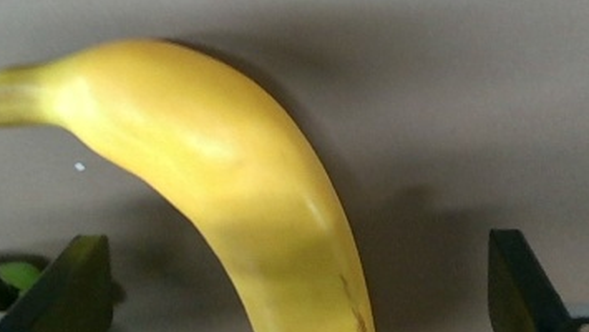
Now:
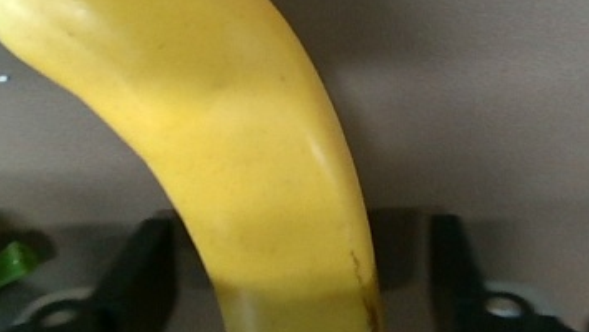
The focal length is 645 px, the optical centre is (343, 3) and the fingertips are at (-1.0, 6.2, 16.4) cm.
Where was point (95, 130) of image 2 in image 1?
[155, 198]
